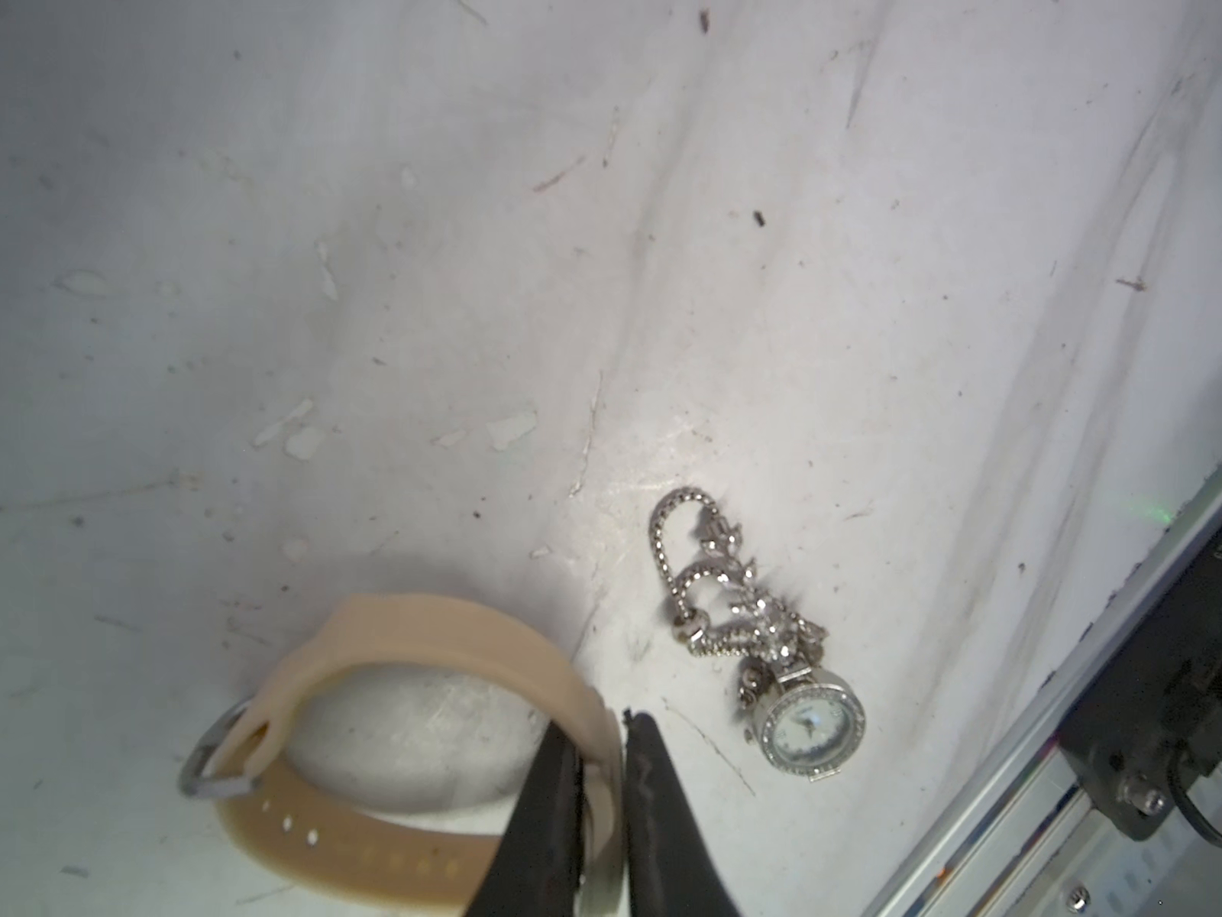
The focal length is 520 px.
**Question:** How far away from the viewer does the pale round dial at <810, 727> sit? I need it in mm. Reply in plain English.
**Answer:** The range from the camera to the pale round dial at <810, 727> is 127 mm.

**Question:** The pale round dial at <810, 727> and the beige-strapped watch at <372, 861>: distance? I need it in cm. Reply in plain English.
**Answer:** Going straight from the pale round dial at <810, 727> to the beige-strapped watch at <372, 861> covers 10.1 cm.

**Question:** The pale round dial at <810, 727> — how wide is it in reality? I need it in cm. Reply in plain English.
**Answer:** Side to side, the width of the pale round dial at <810, 727> is about 2.0 cm.

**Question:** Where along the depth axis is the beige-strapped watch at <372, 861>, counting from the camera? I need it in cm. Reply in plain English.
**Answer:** In this image, the depth of the beige-strapped watch at <372, 861> is roughly 10.4 cm.

